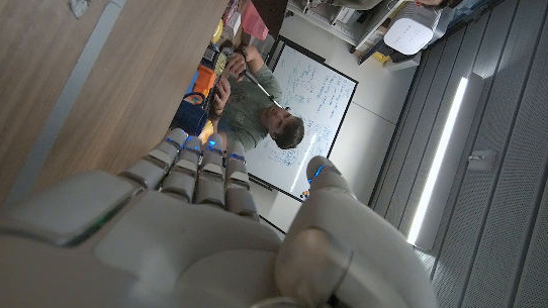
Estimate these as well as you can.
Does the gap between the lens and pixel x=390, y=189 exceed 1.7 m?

Yes

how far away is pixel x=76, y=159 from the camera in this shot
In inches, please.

About 8.9 in.

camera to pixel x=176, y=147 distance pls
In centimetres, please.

The camera is 12.3 cm from pixel x=176, y=147.

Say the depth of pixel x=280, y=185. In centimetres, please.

204.9 cm.

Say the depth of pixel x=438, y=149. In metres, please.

Estimated at 1.712 m.

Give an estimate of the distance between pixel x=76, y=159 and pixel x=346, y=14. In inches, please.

Somewhere around 96.3 in.

